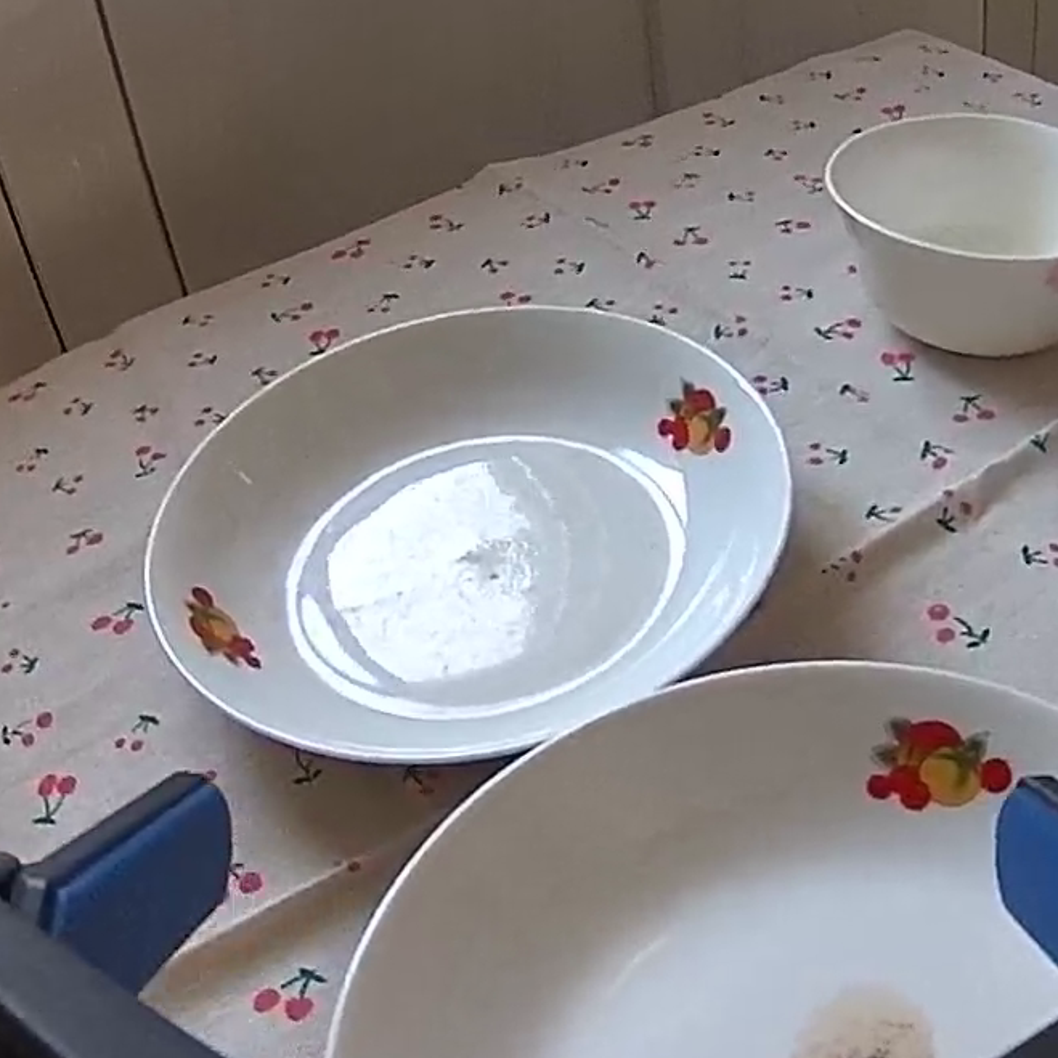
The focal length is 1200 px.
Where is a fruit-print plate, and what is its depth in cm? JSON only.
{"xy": [471, 530], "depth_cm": 35.8}
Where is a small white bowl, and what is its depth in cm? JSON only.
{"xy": [980, 219], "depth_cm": 43.2}
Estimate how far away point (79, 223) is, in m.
0.66
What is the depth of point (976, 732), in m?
0.25
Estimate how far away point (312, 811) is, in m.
0.29
